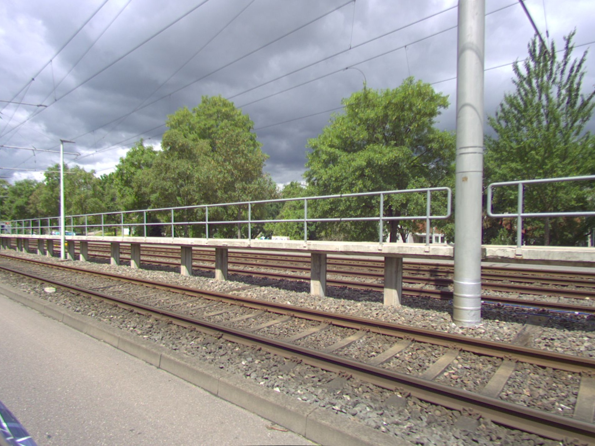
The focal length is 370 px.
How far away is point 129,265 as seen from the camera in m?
14.2

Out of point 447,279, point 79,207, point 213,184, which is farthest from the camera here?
point 79,207

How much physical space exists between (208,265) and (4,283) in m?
6.15

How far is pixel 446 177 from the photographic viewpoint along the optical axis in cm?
2615

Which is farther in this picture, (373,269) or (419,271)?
(373,269)

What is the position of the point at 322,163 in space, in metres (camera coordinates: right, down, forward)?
(1.82, -4.25, 27.28)

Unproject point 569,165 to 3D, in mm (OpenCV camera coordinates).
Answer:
(14644, -3011, 20393)

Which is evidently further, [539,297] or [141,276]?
[141,276]

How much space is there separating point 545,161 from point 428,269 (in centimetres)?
1242

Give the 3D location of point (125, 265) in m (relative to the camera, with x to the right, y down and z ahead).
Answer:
(-6.69, 1.61, 14.22)

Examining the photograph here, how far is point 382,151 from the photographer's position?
80.9 feet

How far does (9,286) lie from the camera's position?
861 cm

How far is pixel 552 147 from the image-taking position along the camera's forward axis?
751 inches

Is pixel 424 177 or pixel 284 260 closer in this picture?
pixel 284 260

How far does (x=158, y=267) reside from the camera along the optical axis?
13.8 metres

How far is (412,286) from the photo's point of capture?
8.92m

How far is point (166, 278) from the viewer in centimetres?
1034

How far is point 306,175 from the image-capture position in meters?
29.6

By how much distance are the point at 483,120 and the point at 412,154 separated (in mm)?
20515

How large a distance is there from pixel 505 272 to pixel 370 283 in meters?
4.25

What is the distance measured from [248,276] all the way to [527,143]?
16.6m

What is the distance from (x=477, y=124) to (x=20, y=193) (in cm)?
8134

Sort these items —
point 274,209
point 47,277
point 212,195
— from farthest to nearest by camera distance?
point 274,209 → point 212,195 → point 47,277
